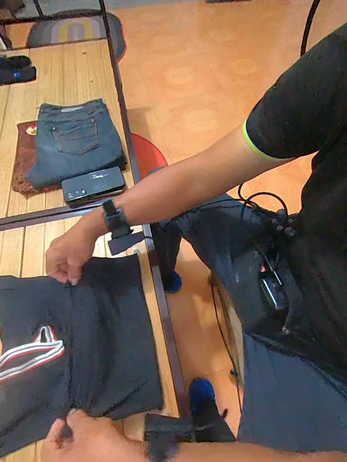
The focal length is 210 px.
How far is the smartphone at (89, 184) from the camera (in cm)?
58.1
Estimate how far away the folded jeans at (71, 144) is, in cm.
65.2
